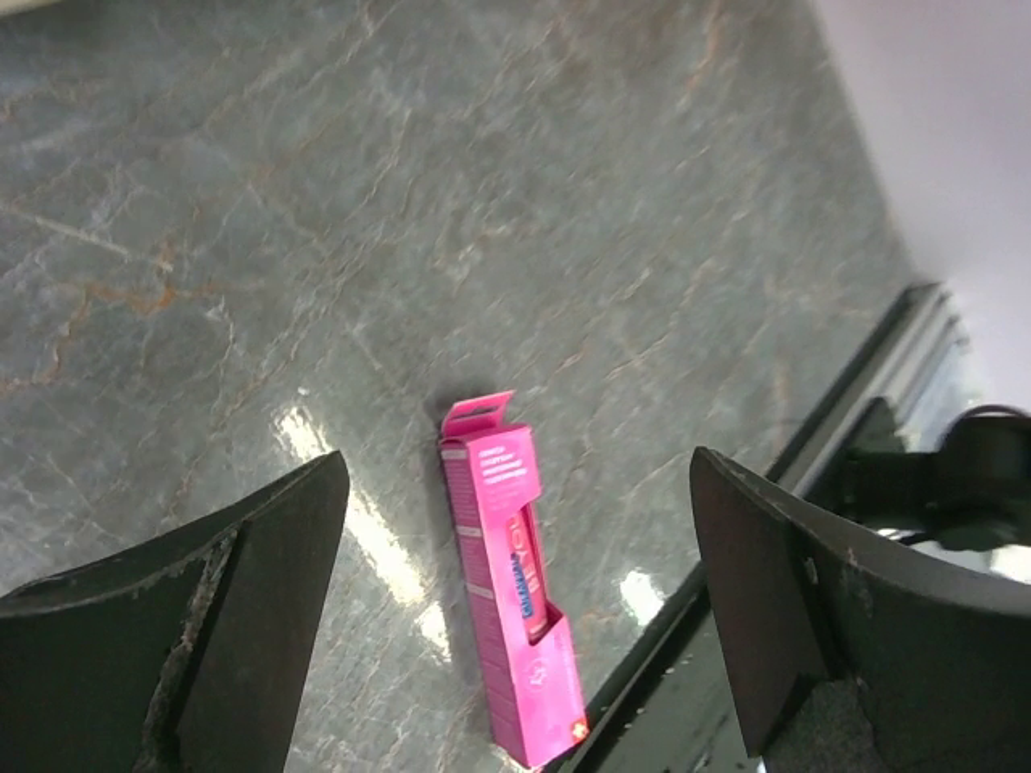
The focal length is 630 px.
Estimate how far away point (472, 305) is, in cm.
33.8
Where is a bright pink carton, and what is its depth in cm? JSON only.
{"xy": [524, 640], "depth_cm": 29.8}
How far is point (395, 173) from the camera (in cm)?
31.9
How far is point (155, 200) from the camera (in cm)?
25.5
